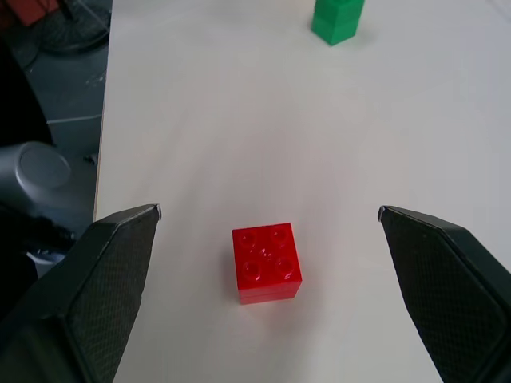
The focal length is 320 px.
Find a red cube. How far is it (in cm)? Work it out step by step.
Position in the image: (268, 275)
Endpoints: (236, 267), (297, 259)
Size in pixels = √((297 - 236)² + (267 - 259)²) = 62 px
Physical size ≈ 3.0 cm
Depth = focal length × physical size / size in pixels = 320 × 3.0 / 62 = 15.5 cm
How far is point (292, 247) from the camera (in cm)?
15.3
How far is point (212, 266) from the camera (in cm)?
18.2
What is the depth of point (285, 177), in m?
0.215
